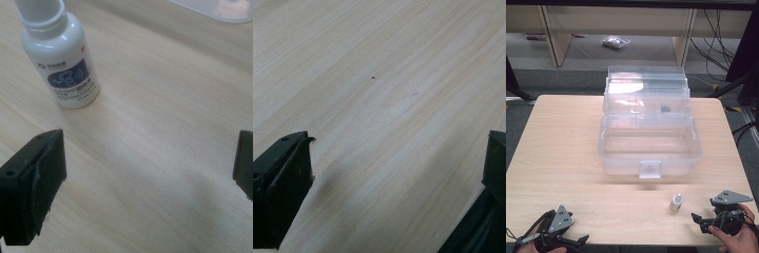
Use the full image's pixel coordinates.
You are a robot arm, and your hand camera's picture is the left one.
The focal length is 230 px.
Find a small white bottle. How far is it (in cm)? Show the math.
Location: (59, 56)
Opposite edges: (29, 58), (85, 43)
Size in the image = √((85 - 29)² + (58 - 43)²) = 58 px
Real size ≈ 2.8 cm
Distance from the camera = focal length × real size / size in the image = 230 × 2.8 / 58 = 11.1 cm
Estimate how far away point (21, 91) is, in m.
0.157
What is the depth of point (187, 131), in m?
0.139
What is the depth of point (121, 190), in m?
0.126
